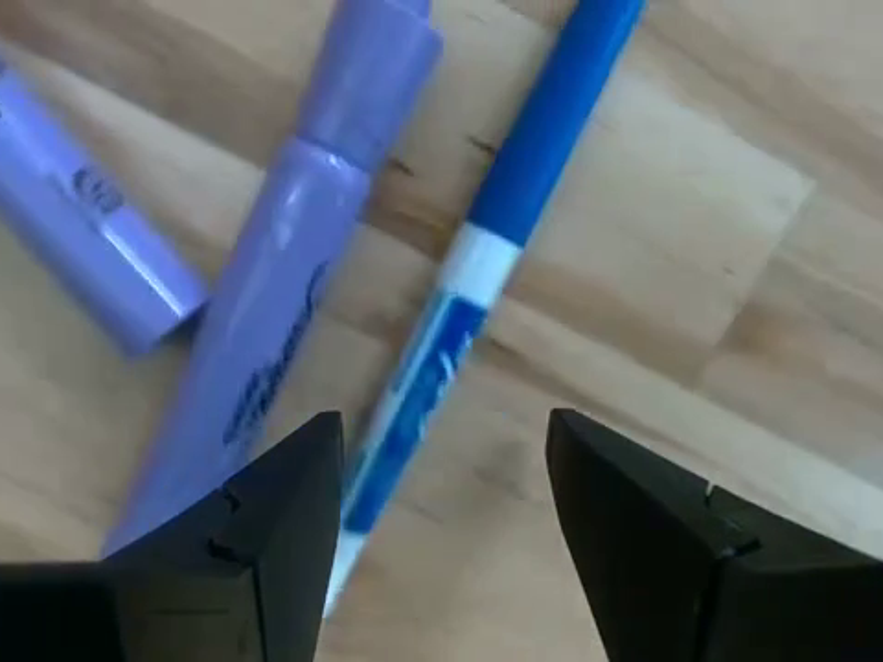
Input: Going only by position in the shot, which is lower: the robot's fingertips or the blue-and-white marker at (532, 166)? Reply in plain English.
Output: In the shot, the robot's fingertips appear lower than the blue-and-white marker at (532, 166).
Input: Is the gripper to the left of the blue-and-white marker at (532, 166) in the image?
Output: yes
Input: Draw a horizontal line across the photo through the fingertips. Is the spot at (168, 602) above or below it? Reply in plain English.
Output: The spot at (168, 602) appears below the fingertips in the photo.
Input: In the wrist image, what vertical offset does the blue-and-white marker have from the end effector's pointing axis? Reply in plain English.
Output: Go 46 millimeters up.
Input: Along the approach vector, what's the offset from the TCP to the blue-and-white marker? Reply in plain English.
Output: About 9 millimeters along the axis.
